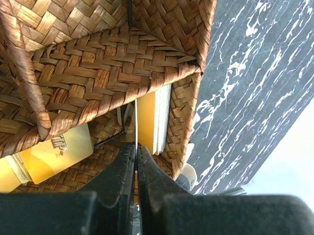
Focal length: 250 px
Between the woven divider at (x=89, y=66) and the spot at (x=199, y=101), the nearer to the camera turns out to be the woven divider at (x=89, y=66).
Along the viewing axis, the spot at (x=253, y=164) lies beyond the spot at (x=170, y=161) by 50.1 centimetres.
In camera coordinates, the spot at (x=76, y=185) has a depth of 20.3 centimetres.
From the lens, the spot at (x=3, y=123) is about 10.4 centimetres away.
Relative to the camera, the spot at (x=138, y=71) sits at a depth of 13.7 centimetres.
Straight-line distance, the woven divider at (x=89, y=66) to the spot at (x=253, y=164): 67.2 centimetres.
